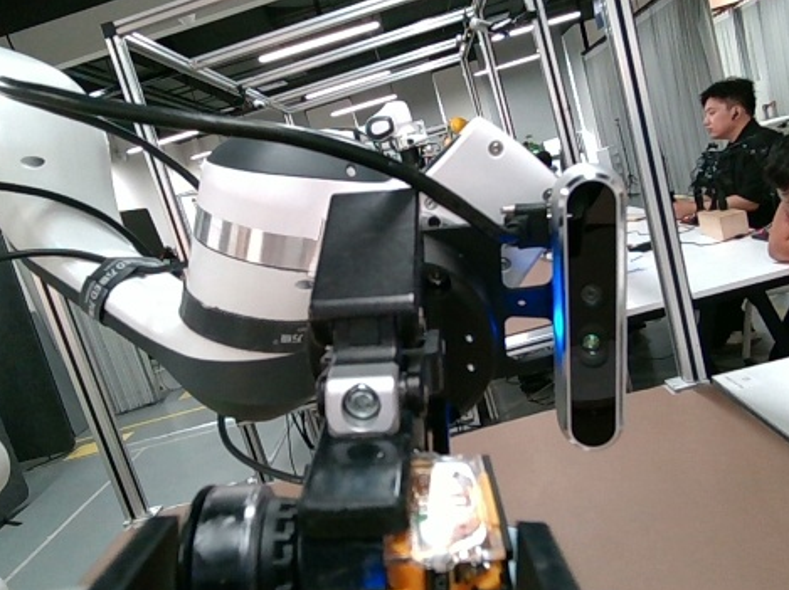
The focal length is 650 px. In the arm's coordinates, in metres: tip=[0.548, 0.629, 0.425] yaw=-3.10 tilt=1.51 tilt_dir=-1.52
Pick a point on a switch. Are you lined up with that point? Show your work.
Switch: pixel (409, 563)
Where the gripper would land if lowered straight down: (353, 541)
Error right in the picture ~ 0.016 m
Error up in the picture ~ -0.029 m
Picture right, in the arm's axes = (cos(yaw), sin(yaw)) = (cos(-3.10), sin(-3.10)) = (-0.999, -0.042)
Picture up, in the arm's axes = (-sin(yaw), cos(yaw)) = (0.042, -0.999)
Move = error right * picture right + error up * picture up = 0.016 * (-0.999, -0.042) + (-0.029) * (0.042, -0.999) = (-0.017, 0.028) m
New position = tip + move = (0.548, 0.629) + (-0.017, 0.028) = (0.531, 0.657) m
Distance to move = sqrt((-0.017)**2 + 0.028**2) = 0.033 m
Lined up (within 0.02 m)? 0.033 >= 0.02, so no
